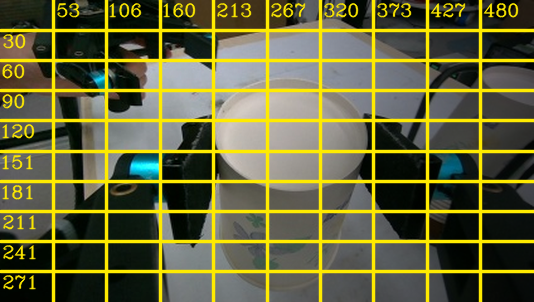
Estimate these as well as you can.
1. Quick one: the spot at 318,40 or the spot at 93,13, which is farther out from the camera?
the spot at 318,40
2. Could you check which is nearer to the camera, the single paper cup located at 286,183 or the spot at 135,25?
the single paper cup located at 286,183
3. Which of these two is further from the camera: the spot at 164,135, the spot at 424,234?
the spot at 164,135
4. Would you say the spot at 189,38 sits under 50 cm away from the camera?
yes
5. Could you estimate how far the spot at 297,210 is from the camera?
~8.7 cm
